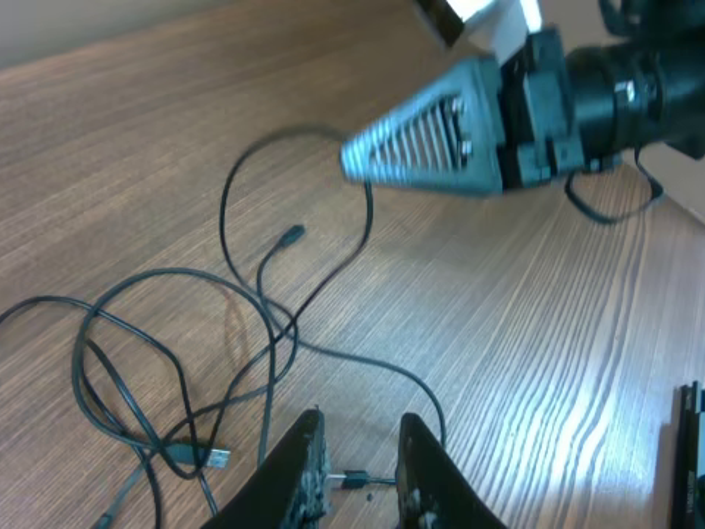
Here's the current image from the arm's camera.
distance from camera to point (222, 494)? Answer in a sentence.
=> From the lens, point (222, 494) is about 0.314 m away.
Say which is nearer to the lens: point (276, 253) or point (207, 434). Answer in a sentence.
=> Depth-wise, of point (276, 253) and point (207, 434), the nearer is point (207, 434).
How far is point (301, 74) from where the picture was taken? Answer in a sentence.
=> From the viewpoint of this photo, point (301, 74) is 0.596 m away.
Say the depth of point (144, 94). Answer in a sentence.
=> The estimated depth of point (144, 94) from the camera is 0.482 m.
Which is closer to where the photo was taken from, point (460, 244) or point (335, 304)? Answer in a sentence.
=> The nearer to the camera, of point (460, 244) and point (335, 304), is point (335, 304).
